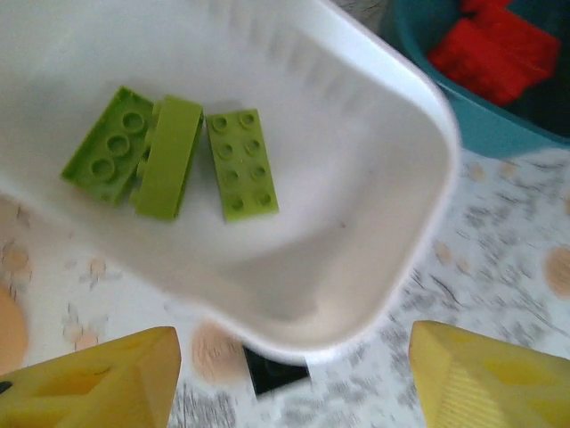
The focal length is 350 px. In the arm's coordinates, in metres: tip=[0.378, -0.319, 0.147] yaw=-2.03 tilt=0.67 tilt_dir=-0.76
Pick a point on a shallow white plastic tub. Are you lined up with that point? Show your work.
Shallow white plastic tub: pixel (361, 131)
Spot straight below the gripper: (258, 315)
Offset right in the image: about 0.075 m
Offset up in the image: about 0.115 m
Image right, in the arm's axes = (cos(yaw), sin(yaw)) = (cos(-2.03), sin(-2.03)) = (-0.443, -0.896)
Image up, in the arm's axes = (-sin(yaw), cos(yaw)) = (0.896, -0.443)
Move = offset right * image right + offset up * image up = 0.075 * (-0.443, -0.896) + 0.115 * (0.896, -0.443) = (0.070, -0.118) m
Target = tip + move = (0.378, -0.319) + (0.070, -0.118) = (0.448, -0.437) m
Distance to move = sqrt(0.070^2 + (-0.118)^2) = 0.137 m
Lined up (within 0.02 m)? 0.137 >= 0.02, so no
